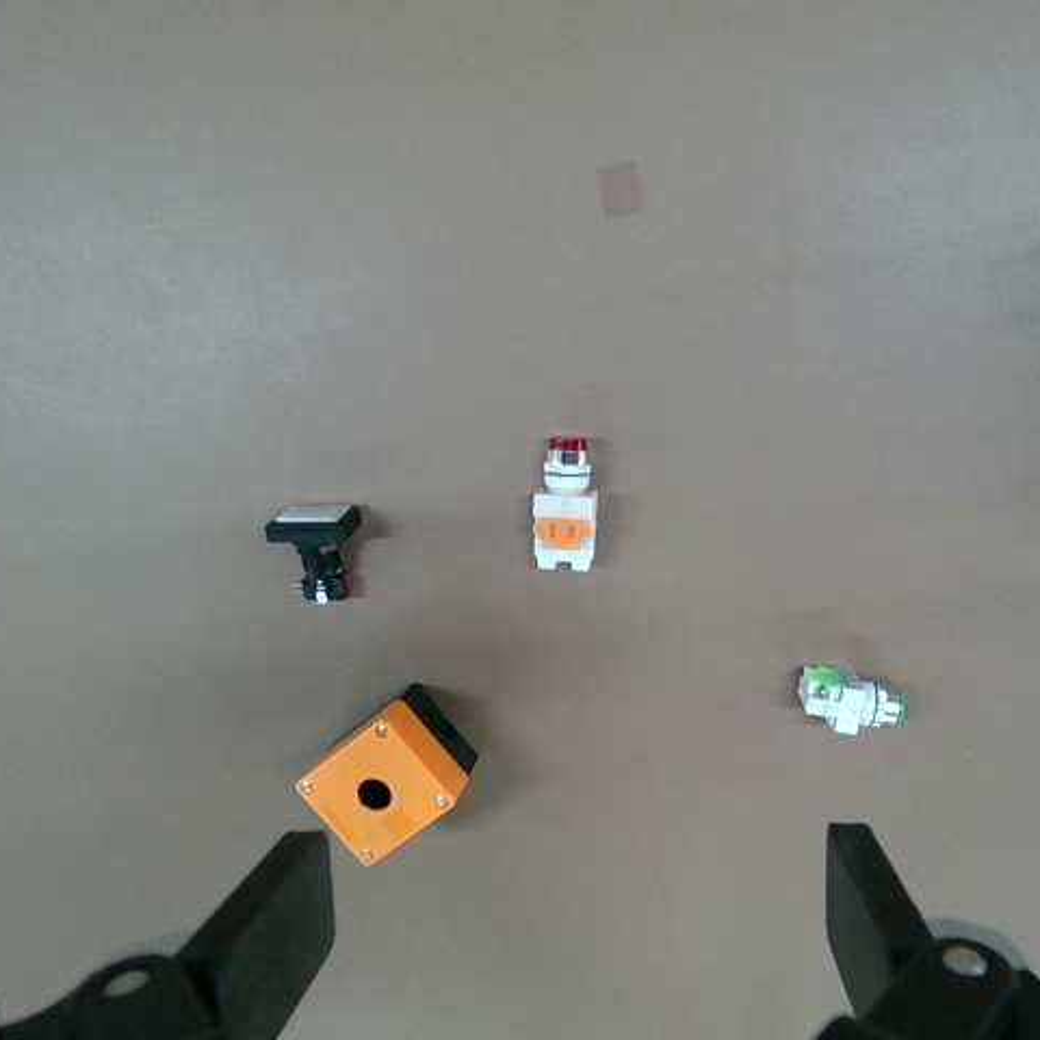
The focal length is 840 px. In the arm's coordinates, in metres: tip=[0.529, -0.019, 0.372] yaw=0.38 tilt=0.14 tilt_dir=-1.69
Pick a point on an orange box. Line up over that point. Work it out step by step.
Orange box: at (397, 774)
Spot straight below the gripper: (661, 500)
Error right in the image ≈ -0.163 m
Error up in the image ≈ -0.159 m
Image right, in the arm's axes = (cos(yaw), sin(yaw)) = (cos(0.38), sin(0.38)) = (0.929, 0.371)
Image up, in the arm's axes = (-sin(yaw), cos(yaw)) = (-0.371, 0.929)
Move = error right × image right + error up × image up = -0.163 × (0.929, 0.371) + (-0.159) × (-0.371, 0.929) = (-0.092, -0.208) m
Goal = tip + move = (0.529, -0.019) + (-0.092, -0.208) = (0.437, -0.227) m
Length of the move = √((-0.092)² + (-0.208)²) = 0.227 m
Lined up already (within 0.02 m)? 0.227 ≥ 0.02, so no
